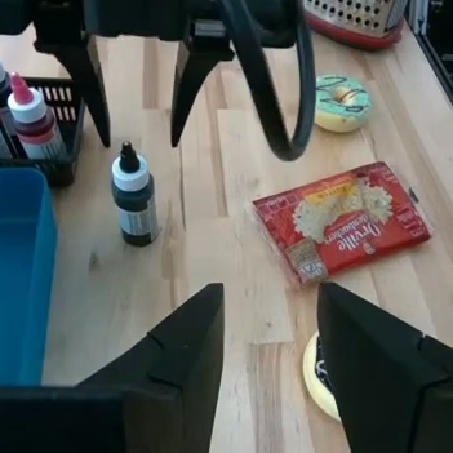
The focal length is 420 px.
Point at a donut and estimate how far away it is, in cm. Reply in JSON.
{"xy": [342, 97], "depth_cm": 49.6}
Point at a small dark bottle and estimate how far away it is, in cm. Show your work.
Location: (133, 181)
Opposite edges: (114, 196), (154, 192)
Size in pixels = sqrt((154 - 114)^2 + (196 - 192)^2) = 40 px
Physical size ≈ 3.1 cm
Distance from the camera = focal length * physical size / size in pixels = 420 * 3.1 / 40 = 32.5 cm
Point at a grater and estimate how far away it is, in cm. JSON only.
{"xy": [354, 14], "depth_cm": 56.5}
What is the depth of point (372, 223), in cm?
41.3
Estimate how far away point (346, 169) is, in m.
0.471
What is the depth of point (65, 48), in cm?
23.1
